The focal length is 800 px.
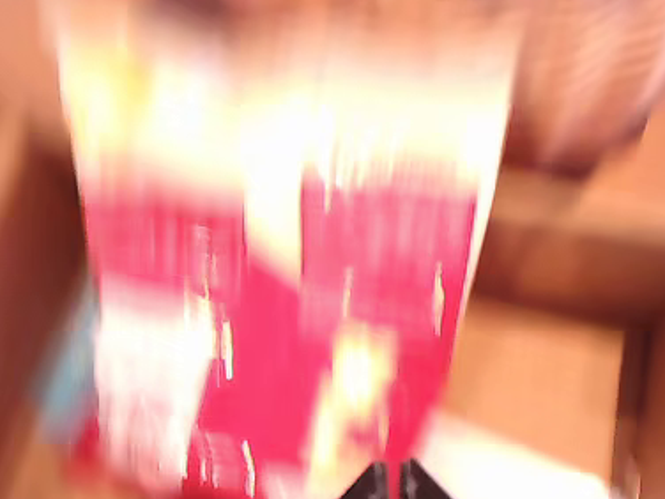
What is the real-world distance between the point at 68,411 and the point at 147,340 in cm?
4.5

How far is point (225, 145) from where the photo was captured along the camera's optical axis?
22.6 cm

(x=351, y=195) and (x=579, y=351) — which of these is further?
(x=579, y=351)

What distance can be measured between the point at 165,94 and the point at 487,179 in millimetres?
91

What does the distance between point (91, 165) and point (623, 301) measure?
0.167 meters

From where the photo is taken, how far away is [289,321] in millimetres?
232

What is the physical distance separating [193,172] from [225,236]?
0.80 inches

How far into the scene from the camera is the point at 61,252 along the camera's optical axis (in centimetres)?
27.0

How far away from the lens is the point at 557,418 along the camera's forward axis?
0.258 m

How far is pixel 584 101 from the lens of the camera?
0.234m

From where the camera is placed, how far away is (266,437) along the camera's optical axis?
0.227 m

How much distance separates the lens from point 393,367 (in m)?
0.224

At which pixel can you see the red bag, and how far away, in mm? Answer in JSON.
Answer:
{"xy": [283, 285], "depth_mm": 233}

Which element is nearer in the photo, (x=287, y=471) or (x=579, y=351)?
(x=287, y=471)

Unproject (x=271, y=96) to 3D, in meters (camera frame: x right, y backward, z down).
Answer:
(-0.016, -0.223, -0.041)

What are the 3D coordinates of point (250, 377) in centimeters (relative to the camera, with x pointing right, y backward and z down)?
(-2.4, -23.1, 3.7)

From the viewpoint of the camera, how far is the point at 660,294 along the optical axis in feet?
0.793
